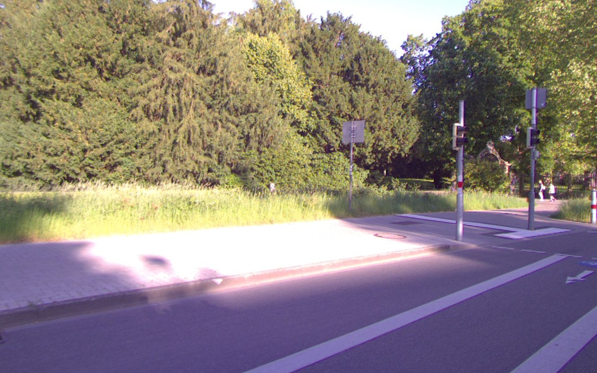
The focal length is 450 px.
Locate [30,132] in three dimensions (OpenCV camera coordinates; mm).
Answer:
(-17529, -3356, 28085)

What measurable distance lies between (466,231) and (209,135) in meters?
21.6

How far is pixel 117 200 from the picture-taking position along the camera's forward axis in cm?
1113

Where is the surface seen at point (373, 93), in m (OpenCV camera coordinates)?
(6.24, -7.51, 38.30)

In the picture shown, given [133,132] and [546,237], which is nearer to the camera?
[546,237]

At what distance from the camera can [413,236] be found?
1105 cm

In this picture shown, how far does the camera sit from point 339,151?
37174mm

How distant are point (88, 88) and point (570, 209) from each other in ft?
89.6

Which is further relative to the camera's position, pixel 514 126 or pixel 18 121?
pixel 514 126

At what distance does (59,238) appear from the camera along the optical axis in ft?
30.1

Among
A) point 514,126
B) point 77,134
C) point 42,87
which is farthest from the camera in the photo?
point 514,126

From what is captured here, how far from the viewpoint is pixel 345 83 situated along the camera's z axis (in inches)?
1480

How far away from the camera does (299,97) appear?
35459mm

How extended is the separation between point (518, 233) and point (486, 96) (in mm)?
38362

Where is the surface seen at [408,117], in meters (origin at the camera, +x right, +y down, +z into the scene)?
(9.18, -5.59, 38.70)

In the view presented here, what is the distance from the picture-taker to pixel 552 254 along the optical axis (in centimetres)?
991

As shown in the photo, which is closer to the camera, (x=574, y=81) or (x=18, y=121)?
(x=574, y=81)

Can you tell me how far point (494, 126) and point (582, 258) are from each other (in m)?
40.0

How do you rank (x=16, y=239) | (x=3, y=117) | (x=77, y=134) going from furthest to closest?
(x=3, y=117)
(x=77, y=134)
(x=16, y=239)

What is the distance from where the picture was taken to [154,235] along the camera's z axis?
33.0 ft

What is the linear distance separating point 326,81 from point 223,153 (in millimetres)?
13058

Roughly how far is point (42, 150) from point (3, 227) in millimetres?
20755

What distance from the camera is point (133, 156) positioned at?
29033 millimetres
